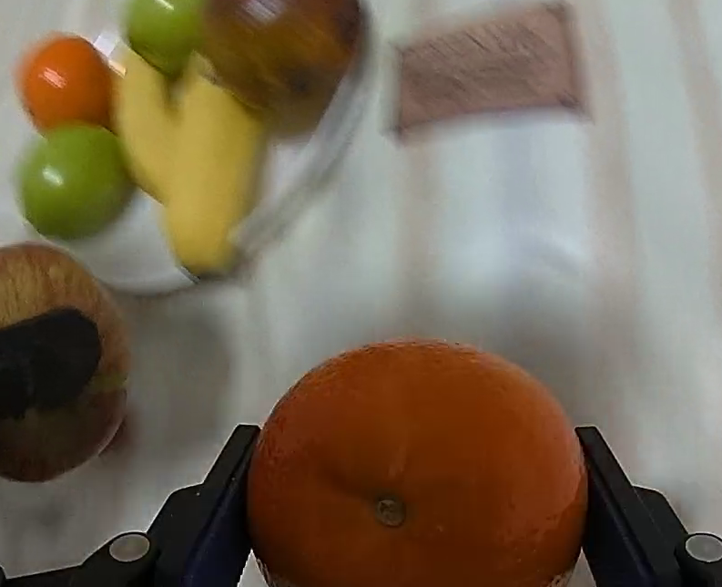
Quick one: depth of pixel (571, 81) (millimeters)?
155 mm
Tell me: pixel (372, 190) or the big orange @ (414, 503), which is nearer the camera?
the big orange @ (414, 503)
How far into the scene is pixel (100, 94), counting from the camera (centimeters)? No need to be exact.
25 cm
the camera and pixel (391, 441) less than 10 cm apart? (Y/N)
Y
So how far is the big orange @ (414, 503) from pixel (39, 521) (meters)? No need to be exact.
0.23 m
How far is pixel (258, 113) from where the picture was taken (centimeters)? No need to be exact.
21 cm
